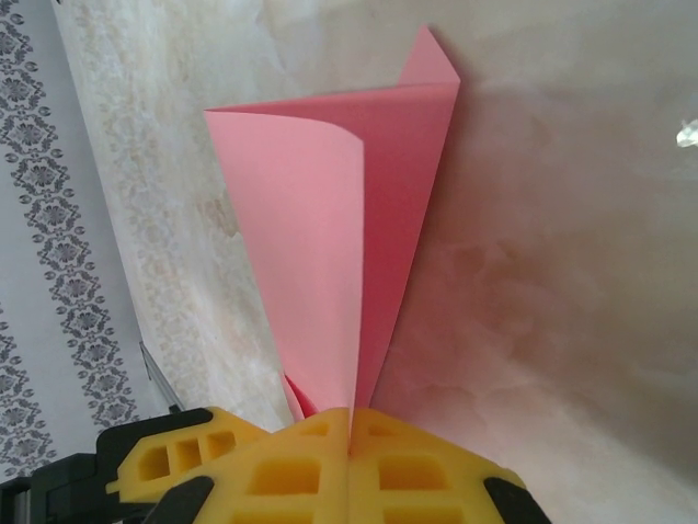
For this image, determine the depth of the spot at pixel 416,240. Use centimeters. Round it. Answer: 11
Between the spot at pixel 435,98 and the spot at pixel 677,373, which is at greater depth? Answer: spot at pixel 435,98
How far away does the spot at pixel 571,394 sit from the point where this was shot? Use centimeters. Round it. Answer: 9
